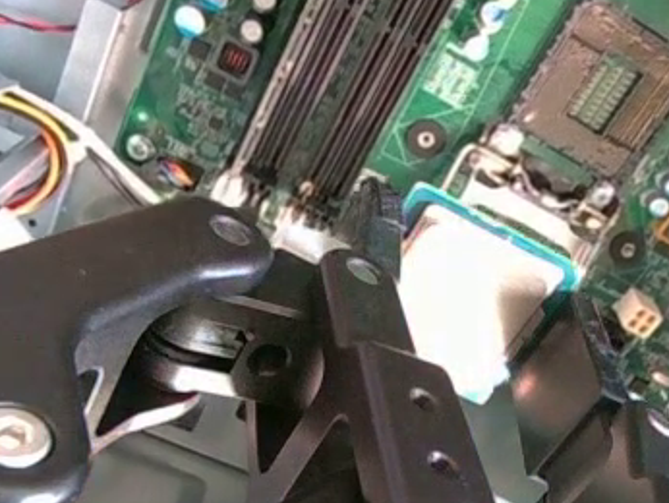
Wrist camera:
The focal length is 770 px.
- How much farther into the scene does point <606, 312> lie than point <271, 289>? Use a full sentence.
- Point <606, 312> sits deeper in the scene than point <271, 289>, by 137 mm.
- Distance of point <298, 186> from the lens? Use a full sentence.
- Point <298, 186> is at a depth of 234 mm.
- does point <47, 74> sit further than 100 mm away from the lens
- yes
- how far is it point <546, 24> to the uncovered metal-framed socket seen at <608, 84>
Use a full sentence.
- The distance of point <546, 24> from the uncovered metal-framed socket seen at <608, 84> is about 25 mm.
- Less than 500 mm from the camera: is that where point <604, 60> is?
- yes
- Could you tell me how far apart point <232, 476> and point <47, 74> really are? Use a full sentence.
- A string stretched from point <232, 476> to point <47, 74> would measure 162 mm.
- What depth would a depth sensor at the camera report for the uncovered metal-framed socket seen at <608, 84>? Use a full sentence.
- From the viewpoint of this photo, the uncovered metal-framed socket seen at <608, 84> is 218 mm away.
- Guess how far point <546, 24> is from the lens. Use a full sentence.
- Measured from the camera, point <546, 24> is 213 mm away.
